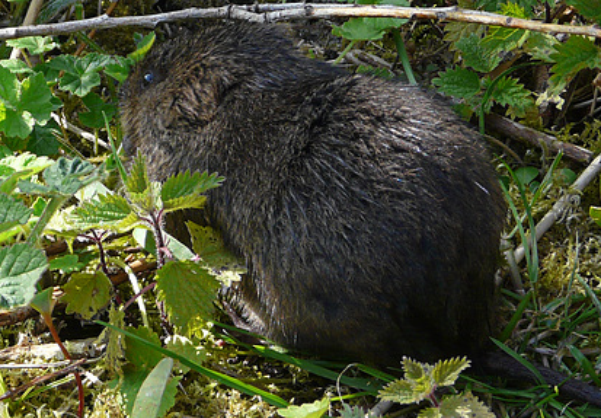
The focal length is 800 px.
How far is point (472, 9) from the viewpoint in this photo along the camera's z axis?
12.3ft

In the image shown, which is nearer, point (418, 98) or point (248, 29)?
point (418, 98)

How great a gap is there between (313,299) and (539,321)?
0.98m

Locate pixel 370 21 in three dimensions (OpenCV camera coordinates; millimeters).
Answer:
(312, -839, 3556)

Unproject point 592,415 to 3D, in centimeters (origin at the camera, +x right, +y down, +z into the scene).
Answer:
(101, 71, 278)

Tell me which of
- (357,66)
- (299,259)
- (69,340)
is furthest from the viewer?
(357,66)

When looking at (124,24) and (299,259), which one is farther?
(124,24)

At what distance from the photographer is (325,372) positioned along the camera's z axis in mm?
2914

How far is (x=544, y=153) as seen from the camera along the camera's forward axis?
355 cm

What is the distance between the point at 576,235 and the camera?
3301 millimetres

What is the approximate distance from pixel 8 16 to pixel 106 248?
1607 mm

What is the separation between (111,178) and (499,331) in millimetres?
1812

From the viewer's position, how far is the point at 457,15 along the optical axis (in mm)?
3279

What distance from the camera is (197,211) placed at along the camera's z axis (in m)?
3.20

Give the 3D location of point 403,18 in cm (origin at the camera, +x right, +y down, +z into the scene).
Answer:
(45, -83, 347)

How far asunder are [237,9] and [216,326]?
1495 millimetres

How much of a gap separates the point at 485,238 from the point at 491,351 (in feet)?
1.61

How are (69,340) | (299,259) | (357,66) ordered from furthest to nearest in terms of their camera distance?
(357,66), (69,340), (299,259)

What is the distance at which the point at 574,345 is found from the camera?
303 centimetres

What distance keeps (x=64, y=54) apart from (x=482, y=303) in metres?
2.30

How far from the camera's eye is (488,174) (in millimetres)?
2778

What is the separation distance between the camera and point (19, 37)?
3.46 metres

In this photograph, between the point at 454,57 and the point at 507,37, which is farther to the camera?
the point at 454,57
